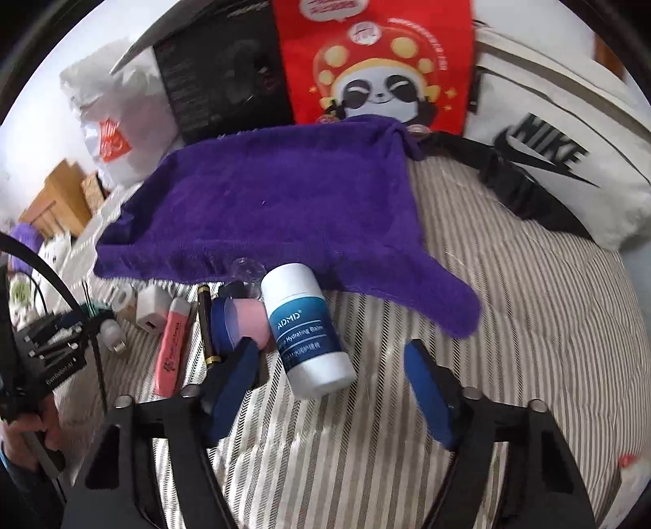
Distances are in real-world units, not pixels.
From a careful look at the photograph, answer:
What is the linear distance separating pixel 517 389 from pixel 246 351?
0.162 metres

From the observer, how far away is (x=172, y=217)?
0.247m

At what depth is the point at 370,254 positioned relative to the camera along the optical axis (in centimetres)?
14.3

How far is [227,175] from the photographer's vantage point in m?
0.280

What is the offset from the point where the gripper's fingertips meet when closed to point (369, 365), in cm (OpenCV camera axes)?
(2.2, 1.7, 1.2)

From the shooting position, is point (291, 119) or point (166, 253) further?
point (291, 119)

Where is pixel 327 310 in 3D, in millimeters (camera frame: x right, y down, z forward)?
(-2, 19, 139)

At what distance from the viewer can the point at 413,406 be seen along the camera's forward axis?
0.405 ft

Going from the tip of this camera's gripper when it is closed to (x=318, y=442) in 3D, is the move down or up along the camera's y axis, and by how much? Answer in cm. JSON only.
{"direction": "down", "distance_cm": 5.7}

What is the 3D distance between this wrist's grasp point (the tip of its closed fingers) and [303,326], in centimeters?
1.9

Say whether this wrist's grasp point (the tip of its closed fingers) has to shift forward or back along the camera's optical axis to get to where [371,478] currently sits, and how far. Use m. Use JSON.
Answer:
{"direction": "back", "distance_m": 0.028}

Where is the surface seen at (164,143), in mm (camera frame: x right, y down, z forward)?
(-293, -231, 320)

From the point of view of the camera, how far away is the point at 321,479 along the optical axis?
0.338 ft

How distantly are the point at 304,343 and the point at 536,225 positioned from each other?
0.841 feet

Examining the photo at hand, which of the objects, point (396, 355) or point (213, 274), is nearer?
point (396, 355)

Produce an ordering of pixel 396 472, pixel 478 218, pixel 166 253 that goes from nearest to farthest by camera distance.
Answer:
pixel 396 472 → pixel 166 253 → pixel 478 218

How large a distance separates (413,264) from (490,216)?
13.8 centimetres

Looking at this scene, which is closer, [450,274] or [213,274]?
[450,274]

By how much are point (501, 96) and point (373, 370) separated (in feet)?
1.043

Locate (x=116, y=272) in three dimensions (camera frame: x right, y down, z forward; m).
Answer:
(-0.243, -0.004, 0.205)

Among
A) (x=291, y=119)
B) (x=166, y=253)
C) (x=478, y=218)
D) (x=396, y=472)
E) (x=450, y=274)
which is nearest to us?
(x=396, y=472)

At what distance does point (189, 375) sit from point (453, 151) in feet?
1.161

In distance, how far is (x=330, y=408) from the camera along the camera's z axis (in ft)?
0.422

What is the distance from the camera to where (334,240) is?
0.195 meters

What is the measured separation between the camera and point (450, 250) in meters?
0.185

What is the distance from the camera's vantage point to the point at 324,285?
0.557ft

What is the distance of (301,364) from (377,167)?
0.219 m
